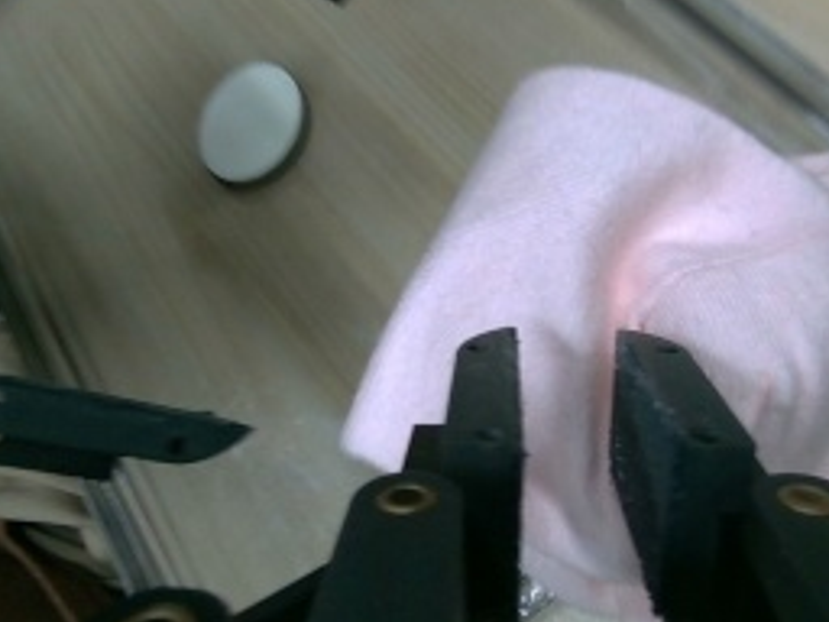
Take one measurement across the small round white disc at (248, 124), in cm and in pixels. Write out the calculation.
Real size ≈ 3.4 cm
Opposite edges: (208, 165), (293, 80)
Size in pixels = √((293 − 208)² + (165 − 80)²) = 120 px
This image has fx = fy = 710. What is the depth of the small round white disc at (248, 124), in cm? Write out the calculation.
Depth = focal length × real size ÷ size in pixels = 710 × 3.4 ÷ 120 = 20.1 cm
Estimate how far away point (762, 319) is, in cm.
9.0
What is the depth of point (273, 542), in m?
0.176
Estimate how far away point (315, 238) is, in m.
0.188
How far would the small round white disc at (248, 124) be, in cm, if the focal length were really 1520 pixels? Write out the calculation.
Depth = focal length × real size ÷ size in pixels = 1520 × 3.4 ÷ 120 = 43.1 cm
